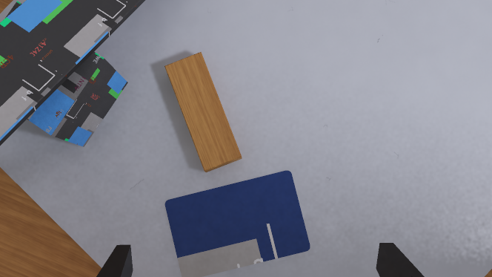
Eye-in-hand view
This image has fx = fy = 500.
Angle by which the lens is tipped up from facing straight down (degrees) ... 8
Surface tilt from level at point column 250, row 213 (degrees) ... 0
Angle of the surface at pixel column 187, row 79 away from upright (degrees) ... 90
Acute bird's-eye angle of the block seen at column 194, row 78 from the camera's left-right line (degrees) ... 69
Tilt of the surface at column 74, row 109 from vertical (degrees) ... 1
